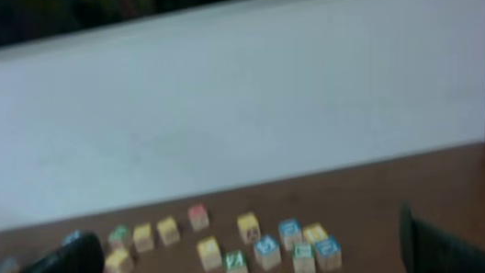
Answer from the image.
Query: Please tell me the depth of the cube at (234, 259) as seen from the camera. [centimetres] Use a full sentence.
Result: In this image, the depth of the cube at (234, 259) is roughly 44.2 centimetres.
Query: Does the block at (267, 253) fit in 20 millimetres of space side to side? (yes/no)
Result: No.
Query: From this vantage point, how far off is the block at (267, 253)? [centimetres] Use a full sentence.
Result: The block at (267, 253) sits 44.2 centimetres from the camera.
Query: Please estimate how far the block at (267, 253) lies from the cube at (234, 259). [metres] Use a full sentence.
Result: Measured in 3D, the distance from the block at (267, 253) to the cube at (234, 259) is 0.050 metres.
